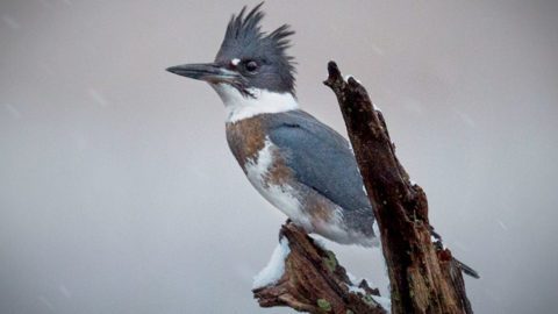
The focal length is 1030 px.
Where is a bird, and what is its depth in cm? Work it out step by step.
Pixel: (285, 135)
Opposite edges: (224, 35), (473, 275)
Size in the image = √((473 - 224)² + (275 - 35)²) = 346 px
Physical size ≈ 29.5 cm
Distance = focal length · physical size / size in the image = 1030 · 29.5 / 346 = 87.8 cm
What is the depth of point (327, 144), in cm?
87.9
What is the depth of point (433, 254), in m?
0.666
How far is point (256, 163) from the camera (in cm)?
87.9
